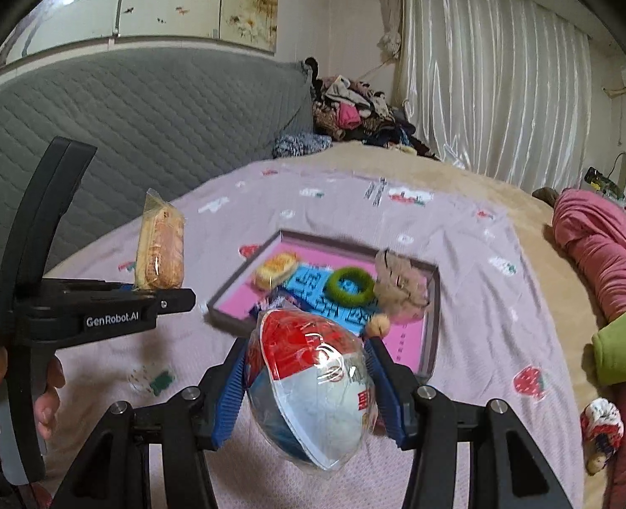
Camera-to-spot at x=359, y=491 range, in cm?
15.2 cm
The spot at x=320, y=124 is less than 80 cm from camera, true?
no
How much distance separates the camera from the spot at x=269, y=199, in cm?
66.9 cm
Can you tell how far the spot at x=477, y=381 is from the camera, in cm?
24.6 cm
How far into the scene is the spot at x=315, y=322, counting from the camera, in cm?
9.9 cm
